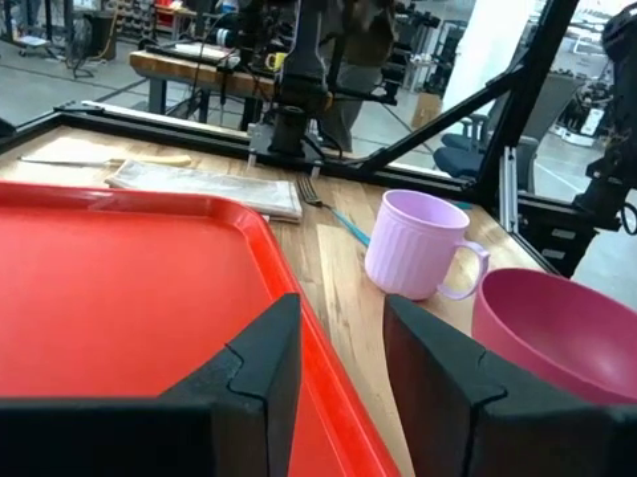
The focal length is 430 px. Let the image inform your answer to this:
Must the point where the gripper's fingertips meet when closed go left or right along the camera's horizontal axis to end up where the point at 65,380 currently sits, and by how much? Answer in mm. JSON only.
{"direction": "left", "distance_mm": 165}

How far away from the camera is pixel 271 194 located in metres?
0.586

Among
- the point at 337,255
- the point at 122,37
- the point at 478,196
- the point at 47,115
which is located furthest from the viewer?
the point at 122,37

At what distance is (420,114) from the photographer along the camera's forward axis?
5.033 metres

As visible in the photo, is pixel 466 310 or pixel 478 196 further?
pixel 478 196

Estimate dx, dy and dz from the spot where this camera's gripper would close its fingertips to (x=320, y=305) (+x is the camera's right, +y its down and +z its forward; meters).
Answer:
(-0.006, 0.042, 0.292)

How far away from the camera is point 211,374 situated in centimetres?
6.5

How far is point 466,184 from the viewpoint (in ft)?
2.634

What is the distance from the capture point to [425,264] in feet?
1.365

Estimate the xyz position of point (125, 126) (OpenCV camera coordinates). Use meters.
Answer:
(-0.319, -0.185, 0.701)

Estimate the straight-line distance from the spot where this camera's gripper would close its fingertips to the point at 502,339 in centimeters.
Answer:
22.5

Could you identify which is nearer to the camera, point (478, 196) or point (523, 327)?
point (523, 327)

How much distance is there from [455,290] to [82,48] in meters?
4.854

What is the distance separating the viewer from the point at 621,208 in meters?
0.818

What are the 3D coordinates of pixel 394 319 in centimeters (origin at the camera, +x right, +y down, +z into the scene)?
(1.6, 1.7, 9.2)

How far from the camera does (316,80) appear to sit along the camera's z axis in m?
0.675

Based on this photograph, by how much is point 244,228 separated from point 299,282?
108mm

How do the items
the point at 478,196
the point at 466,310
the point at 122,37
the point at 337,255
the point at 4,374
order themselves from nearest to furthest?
the point at 4,374, the point at 466,310, the point at 337,255, the point at 478,196, the point at 122,37

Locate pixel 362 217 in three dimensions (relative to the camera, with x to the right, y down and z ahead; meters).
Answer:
(0.063, -0.029, 0.615)

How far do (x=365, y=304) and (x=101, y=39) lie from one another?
197.44 inches

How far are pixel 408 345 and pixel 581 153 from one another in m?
5.456

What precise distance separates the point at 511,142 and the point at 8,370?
2.467 ft

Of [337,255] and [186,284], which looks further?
[337,255]

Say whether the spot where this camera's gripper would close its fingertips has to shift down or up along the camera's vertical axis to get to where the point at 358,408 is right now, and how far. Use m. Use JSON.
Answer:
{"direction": "down", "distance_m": 0.087}

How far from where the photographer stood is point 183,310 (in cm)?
34.8

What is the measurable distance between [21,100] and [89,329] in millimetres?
3541

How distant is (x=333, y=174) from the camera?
0.751 m
